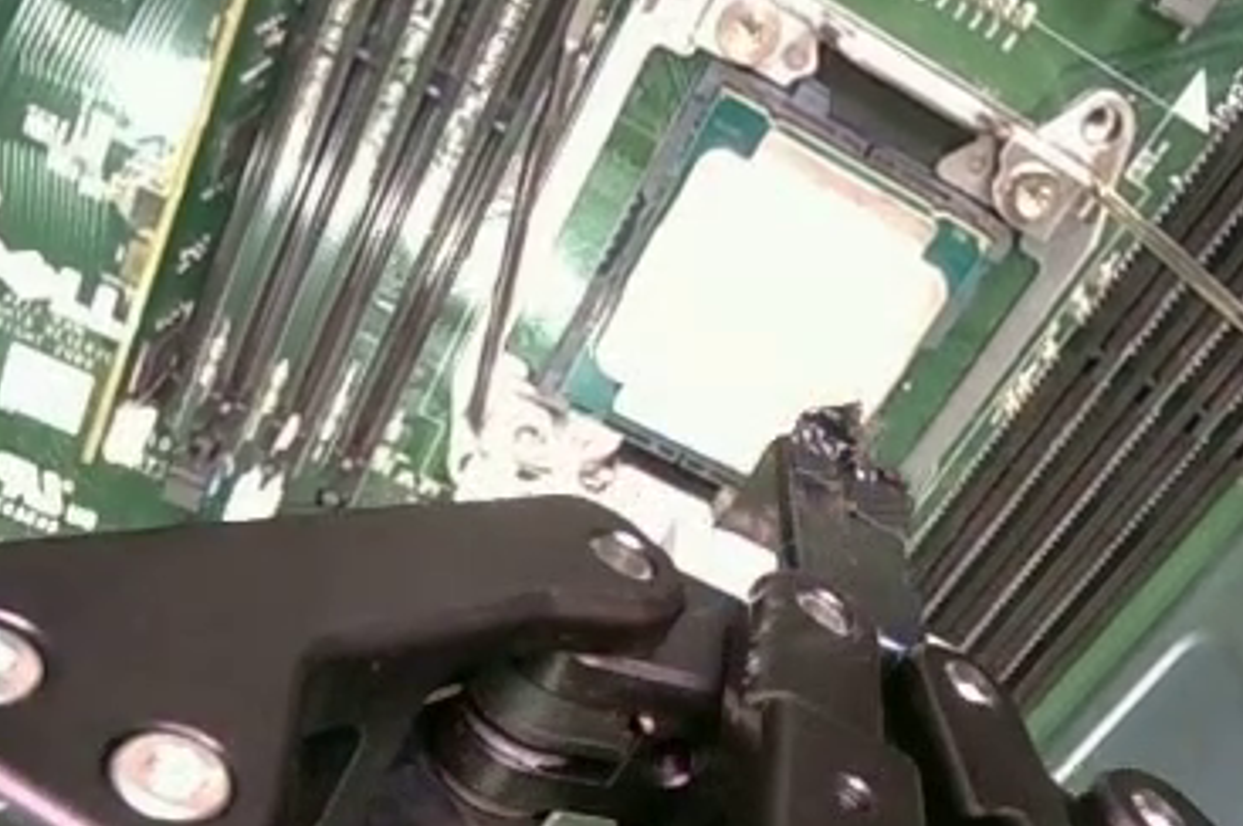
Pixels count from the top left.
Q1. would the cpu located at (770, 289) be more than 1.2 inches across
A1. yep

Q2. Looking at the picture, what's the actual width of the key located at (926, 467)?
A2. not found

